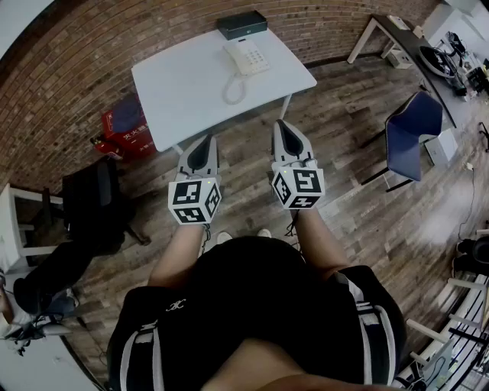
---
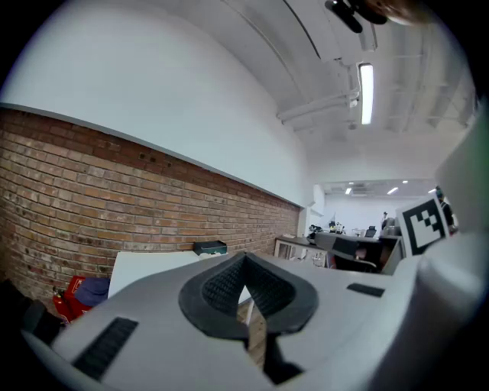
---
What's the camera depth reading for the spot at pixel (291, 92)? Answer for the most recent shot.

About 5.0 feet.

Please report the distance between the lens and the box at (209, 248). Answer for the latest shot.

About 2.7 feet.

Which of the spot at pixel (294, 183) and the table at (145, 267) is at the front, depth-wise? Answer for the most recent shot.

The table at (145, 267).

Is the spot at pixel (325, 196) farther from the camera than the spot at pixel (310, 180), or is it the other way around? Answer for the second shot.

The spot at pixel (325, 196).

